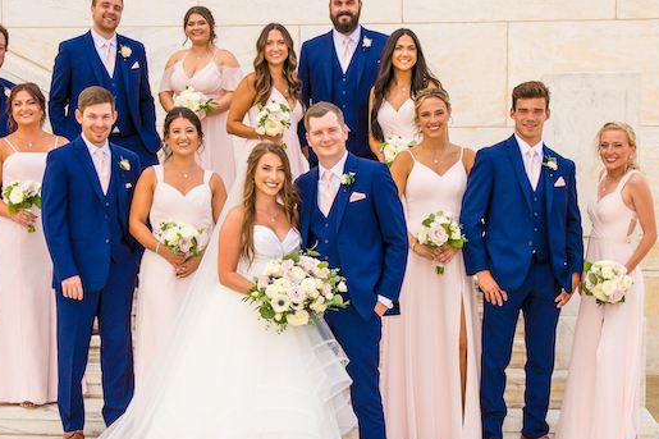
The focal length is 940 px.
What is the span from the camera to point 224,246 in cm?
510

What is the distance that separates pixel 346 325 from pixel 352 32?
2.54 m

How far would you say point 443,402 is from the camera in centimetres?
573

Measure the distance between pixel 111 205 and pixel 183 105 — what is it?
1.21 m

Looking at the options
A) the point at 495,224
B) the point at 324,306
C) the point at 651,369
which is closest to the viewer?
the point at 324,306

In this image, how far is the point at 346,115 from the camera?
6715 millimetres

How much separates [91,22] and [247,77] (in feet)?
13.7

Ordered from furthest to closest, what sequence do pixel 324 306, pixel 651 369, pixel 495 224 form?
pixel 651 369
pixel 495 224
pixel 324 306

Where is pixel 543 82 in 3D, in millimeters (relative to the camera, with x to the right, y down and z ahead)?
(1389, -887, 6237)

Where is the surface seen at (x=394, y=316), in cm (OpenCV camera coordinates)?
(40, 60, 581)

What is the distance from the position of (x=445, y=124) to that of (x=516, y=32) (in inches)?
178

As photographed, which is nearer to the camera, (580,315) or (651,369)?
(580,315)

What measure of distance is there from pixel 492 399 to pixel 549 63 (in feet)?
16.9

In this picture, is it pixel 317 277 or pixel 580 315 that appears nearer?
pixel 317 277

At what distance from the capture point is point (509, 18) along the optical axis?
9.88m

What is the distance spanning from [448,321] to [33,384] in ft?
9.14

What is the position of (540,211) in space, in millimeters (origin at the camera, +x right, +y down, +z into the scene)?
(1238, -43, 5578)

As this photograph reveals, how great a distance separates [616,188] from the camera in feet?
19.2

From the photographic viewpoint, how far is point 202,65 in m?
7.00

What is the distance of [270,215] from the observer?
5.21 meters

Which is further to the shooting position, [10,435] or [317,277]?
[10,435]

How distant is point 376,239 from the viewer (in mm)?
5144

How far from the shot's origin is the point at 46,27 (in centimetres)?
1024
